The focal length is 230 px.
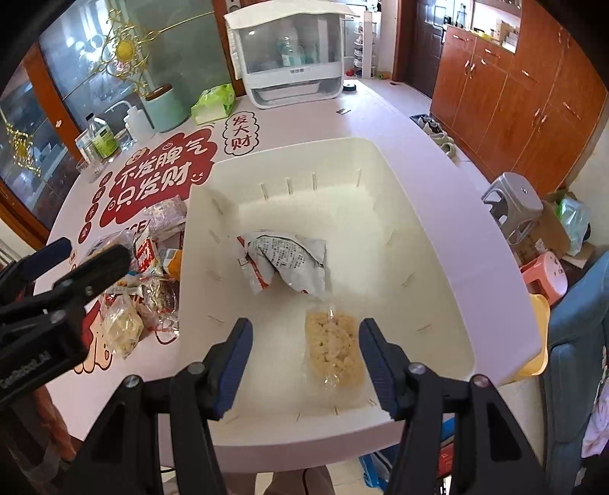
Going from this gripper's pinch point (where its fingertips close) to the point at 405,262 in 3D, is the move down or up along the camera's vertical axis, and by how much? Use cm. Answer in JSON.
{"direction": "up", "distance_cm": 3.6}

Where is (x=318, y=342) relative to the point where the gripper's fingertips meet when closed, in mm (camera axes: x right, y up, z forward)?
(11, -39, 80)

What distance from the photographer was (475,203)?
1.061 ft

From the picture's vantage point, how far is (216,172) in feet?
0.925

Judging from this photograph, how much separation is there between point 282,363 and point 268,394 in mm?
40

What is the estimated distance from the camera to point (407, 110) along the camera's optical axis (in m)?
1.789

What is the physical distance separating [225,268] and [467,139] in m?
2.035

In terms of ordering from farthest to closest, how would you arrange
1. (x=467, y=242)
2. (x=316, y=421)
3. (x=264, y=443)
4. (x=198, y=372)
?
(x=467, y=242) > (x=316, y=421) > (x=264, y=443) > (x=198, y=372)

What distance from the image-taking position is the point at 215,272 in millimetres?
272

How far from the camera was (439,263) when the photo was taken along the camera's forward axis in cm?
18.4

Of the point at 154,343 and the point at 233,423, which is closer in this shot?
the point at 233,423

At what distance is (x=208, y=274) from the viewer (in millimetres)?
252

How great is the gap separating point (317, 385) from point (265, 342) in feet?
0.248

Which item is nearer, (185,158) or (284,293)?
(284,293)

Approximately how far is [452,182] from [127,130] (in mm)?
890

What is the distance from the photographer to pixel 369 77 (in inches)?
89.68

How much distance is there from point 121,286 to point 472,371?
1.352ft

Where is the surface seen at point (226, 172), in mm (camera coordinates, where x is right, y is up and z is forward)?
(-107, 121, 286)

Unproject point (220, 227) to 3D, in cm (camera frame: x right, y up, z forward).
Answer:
(-12.1, 4.9, 31.5)

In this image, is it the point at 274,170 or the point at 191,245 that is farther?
the point at 274,170

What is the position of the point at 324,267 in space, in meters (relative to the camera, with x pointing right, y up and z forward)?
(0.023, -0.007, 0.287)

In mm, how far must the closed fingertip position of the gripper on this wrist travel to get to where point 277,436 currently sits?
103

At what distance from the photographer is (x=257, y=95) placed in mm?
464

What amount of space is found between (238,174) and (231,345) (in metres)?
0.262

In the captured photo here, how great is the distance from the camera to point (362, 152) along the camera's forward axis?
0.290 meters

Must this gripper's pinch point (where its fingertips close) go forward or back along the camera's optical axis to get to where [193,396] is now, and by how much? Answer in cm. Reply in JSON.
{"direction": "back", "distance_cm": 7.0}

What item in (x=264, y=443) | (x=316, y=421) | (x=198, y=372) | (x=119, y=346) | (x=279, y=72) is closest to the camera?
(x=198, y=372)
